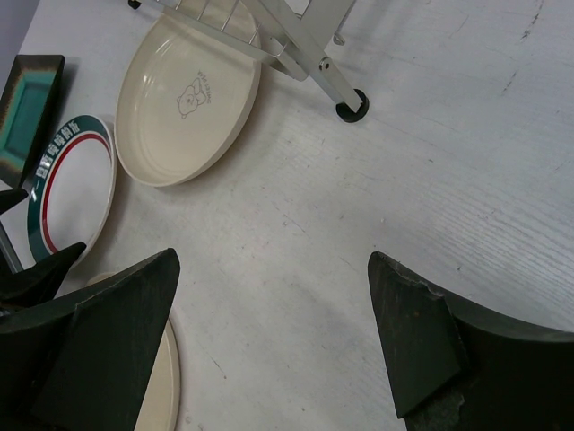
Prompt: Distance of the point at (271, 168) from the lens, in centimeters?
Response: The camera is 29.2 cm from the point at (271, 168).

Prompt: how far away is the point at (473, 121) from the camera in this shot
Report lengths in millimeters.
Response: I'd estimate 214 mm.

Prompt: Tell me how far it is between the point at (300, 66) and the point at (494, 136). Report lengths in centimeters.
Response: Around 12.2 cm, point to point.

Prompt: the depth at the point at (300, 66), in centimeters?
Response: That's 21.0 cm.

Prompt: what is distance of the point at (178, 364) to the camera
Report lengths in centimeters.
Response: Roughly 30.7 cm.

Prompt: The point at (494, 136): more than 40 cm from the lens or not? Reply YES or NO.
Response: NO

